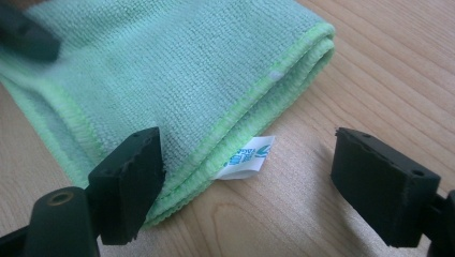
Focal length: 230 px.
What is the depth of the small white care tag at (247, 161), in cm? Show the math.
Physical span ≈ 1.0 cm
Edges: (237, 151), (257, 171)
Span in pixels = √((257 - 237)² + (171 - 151)²) = 28 px
Depth = focal length × physical span / span in pixels = 230 × 1.0 / 28 = 8.2 cm
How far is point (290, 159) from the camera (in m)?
0.108
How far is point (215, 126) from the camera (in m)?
0.088
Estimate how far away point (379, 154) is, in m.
0.068
